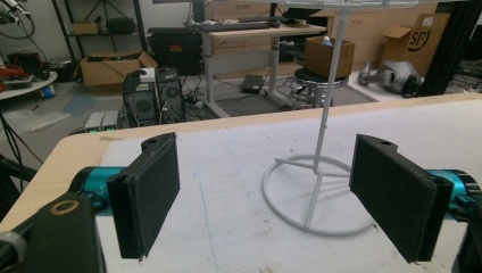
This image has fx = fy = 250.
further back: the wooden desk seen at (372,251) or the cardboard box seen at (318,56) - The cardboard box.
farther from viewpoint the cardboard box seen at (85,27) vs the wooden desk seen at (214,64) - The cardboard box.
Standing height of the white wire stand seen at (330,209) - 30 millimetres.
